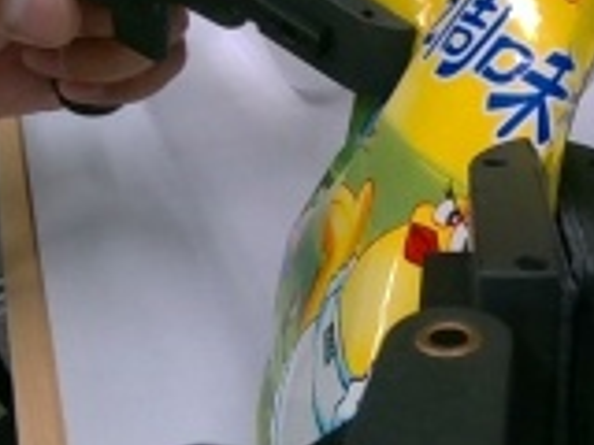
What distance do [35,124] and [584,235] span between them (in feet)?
1.18

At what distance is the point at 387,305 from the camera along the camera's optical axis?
112 millimetres

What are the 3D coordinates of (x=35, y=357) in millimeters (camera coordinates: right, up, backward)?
(-83, -44, -296)

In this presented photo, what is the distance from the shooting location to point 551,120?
10.7 cm

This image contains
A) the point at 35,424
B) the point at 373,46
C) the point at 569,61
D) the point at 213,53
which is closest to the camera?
the point at 569,61

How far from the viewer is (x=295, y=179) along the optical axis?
0.32 metres

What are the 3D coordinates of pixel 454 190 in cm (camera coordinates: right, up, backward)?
(2.3, 0.4, -11.4)

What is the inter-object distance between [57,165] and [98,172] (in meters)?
0.02

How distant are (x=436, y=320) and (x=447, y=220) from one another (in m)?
0.04

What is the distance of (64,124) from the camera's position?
0.40m

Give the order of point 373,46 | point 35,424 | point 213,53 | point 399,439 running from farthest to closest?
point 213,53, point 35,424, point 373,46, point 399,439

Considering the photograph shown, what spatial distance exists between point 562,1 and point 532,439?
72 millimetres

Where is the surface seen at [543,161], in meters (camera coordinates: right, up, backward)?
(0.032, 0.008, -0.102)

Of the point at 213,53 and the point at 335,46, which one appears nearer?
the point at 335,46

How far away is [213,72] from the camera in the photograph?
0.40m

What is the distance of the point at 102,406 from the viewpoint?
0.27 meters

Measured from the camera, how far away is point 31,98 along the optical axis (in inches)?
10.97

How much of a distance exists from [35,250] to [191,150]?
70 millimetres

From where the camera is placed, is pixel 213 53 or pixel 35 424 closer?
pixel 35 424

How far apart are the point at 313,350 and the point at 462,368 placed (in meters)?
0.06

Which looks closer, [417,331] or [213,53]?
[417,331]

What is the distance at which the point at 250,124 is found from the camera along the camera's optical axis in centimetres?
35.7

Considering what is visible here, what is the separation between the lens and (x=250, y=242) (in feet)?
1.00
